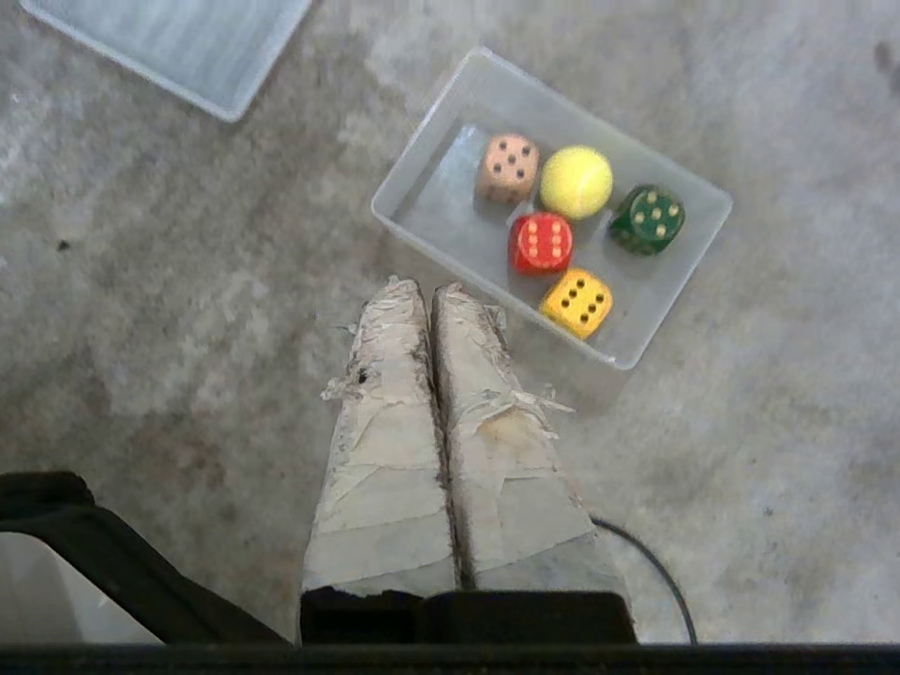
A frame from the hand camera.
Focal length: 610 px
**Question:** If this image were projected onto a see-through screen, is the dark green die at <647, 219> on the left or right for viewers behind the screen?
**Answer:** left

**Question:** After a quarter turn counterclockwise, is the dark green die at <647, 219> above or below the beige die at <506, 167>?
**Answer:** above

